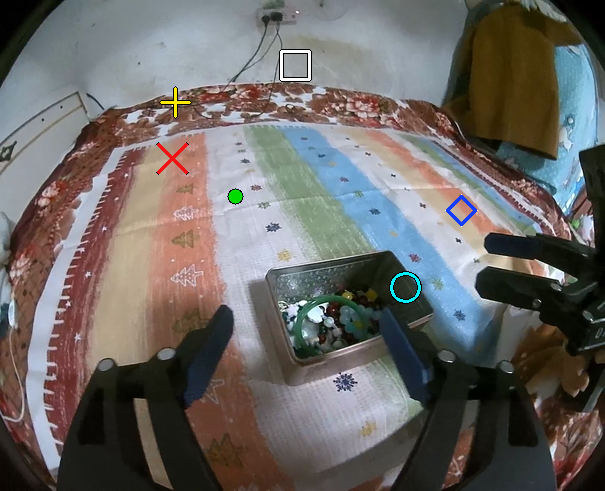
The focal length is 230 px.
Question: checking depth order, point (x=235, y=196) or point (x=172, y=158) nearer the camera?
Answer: Point (x=235, y=196).

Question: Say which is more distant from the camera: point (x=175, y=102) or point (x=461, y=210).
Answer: Point (x=175, y=102).

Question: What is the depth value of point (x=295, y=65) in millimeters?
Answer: 864 mm.

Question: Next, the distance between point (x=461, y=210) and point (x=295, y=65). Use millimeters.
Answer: 986 mm.

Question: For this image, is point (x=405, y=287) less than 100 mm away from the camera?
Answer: Nope.

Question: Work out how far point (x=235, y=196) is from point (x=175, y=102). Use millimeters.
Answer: 773 mm.

